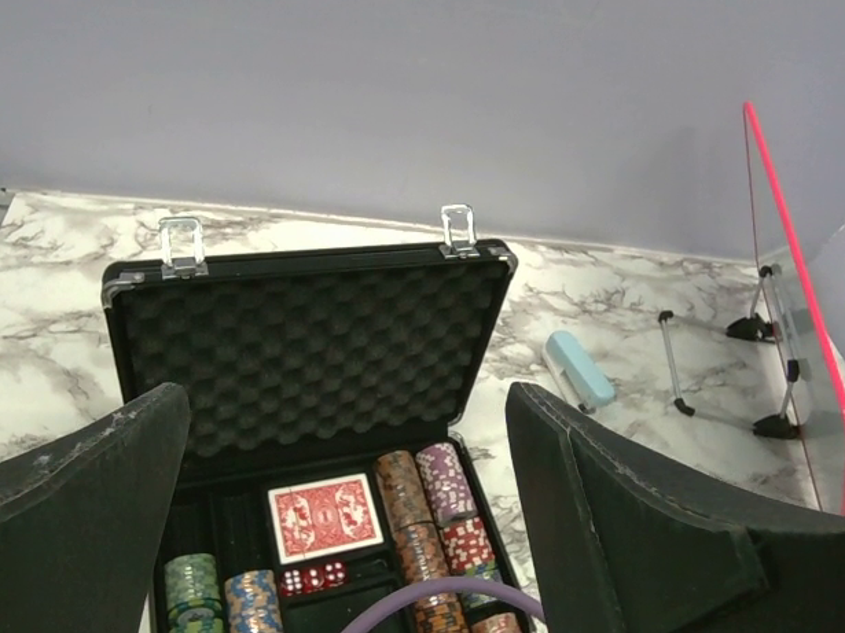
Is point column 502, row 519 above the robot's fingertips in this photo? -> no
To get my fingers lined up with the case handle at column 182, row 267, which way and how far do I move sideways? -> 11.7 centimeters to the left
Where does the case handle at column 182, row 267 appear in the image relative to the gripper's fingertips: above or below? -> above
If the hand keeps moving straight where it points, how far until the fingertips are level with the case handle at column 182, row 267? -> 18.9 centimeters
